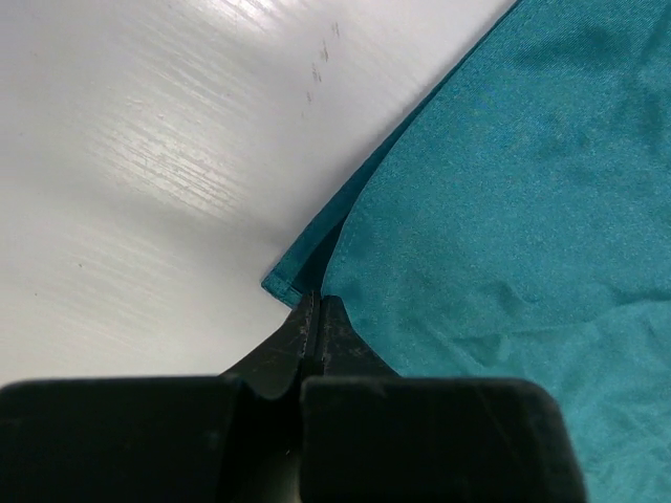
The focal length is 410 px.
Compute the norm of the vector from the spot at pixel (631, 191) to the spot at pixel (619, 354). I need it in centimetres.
Looks like 9.7 centimetres.

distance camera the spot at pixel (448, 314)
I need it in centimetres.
Its depth is about 19.6 centimetres.

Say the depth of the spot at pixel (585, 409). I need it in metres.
That's 0.241 metres.

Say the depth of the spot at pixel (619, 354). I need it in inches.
Close to 8.8 inches.

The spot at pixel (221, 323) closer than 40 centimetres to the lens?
Yes.

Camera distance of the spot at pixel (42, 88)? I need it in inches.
Roughly 5.3 inches from the viewpoint.

